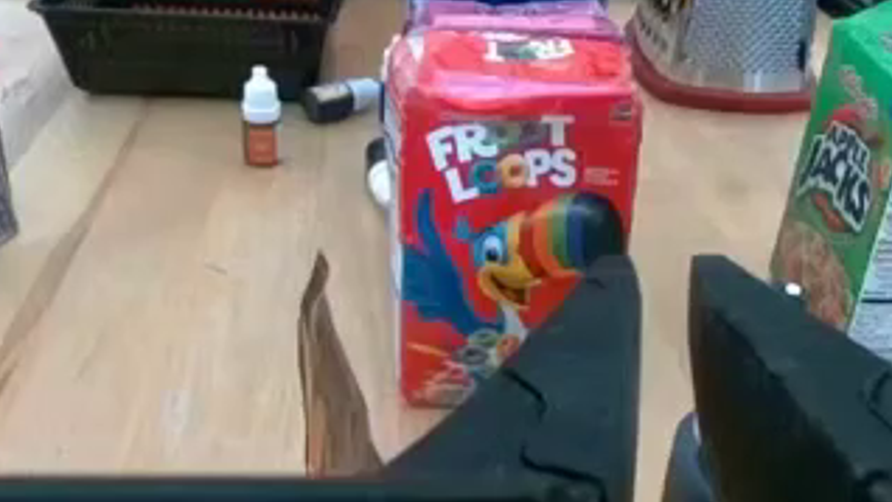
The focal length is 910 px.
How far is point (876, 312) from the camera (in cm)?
32.7
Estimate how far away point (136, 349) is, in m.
0.323
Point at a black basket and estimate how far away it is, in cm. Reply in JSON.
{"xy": [166, 23], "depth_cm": 47.2}
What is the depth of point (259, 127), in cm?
43.8
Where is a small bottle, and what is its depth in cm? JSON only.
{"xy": [262, 113], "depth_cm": 43.5}
